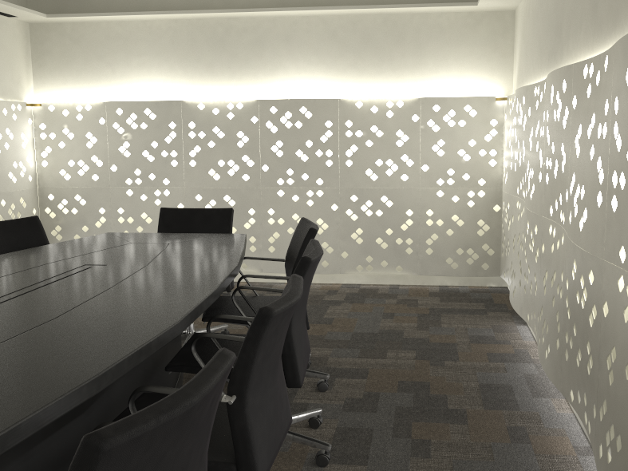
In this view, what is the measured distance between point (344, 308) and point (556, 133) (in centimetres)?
215

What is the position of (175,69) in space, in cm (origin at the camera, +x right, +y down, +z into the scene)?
(-106, -127, 548)

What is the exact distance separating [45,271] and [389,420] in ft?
4.76

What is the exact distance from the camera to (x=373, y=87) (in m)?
5.26

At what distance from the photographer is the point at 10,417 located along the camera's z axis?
50.0 inches

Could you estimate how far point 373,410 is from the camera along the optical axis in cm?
296

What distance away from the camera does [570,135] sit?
2.70 metres

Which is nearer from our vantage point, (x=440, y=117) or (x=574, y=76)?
(x=574, y=76)

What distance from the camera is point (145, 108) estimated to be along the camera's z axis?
5.39 metres

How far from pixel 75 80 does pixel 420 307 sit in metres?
3.21

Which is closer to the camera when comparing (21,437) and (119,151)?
(21,437)

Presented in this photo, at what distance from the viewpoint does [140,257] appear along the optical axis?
2.93m

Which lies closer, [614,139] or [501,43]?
[614,139]

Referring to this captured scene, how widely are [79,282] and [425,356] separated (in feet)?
6.26

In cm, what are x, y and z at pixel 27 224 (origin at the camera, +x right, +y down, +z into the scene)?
(-141, -5, 355)

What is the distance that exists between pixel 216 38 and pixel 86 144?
1289mm

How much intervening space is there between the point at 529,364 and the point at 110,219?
11.4 feet

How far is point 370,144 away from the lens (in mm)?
5322

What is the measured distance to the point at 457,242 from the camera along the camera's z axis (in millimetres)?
5174

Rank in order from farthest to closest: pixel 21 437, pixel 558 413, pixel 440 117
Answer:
pixel 440 117 → pixel 558 413 → pixel 21 437

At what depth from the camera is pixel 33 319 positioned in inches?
76.8

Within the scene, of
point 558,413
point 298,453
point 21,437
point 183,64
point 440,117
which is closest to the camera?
point 21,437

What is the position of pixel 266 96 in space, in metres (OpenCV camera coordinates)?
(-0.36, -1.05, 5.39)
